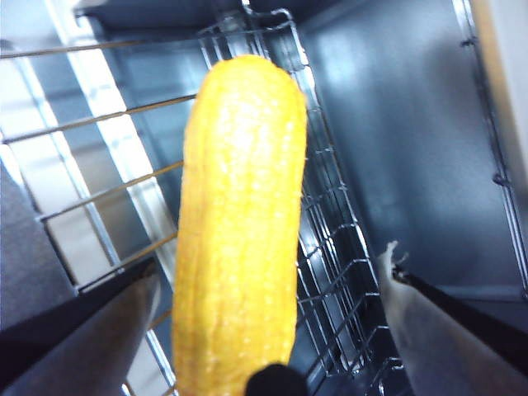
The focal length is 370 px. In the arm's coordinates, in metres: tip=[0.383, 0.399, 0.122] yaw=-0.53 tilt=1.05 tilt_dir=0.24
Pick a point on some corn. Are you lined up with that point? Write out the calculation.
Corn: at (244, 148)
Where the gripper would land if lowered straight down: (270, 268)
Offset right in the picture: about -0.027 m
Offset up in the picture: about 0.034 m
Picture right, in the arm's axes = (cos(yaw), sin(yaw)) = (cos(-0.53), sin(-0.53)) = (0.863, -0.506)
Picture up, in the arm's axes = (-sin(yaw), cos(yaw)) = (0.506, 0.863)
Move = offset right * picture right + offset up * picture up = -0.027 * (0.863, -0.506) + 0.034 * (0.506, 0.863) = (-0.006, 0.043) m
Goal = tip + move = (0.383, 0.399) + (-0.006, 0.043) = (0.377, 0.442) m
Length of the move = sqrt((-0.006)^2 + 0.043^2) = 0.043 m
Lined up (within 0.02 m)? 0.043 >= 0.02, so no
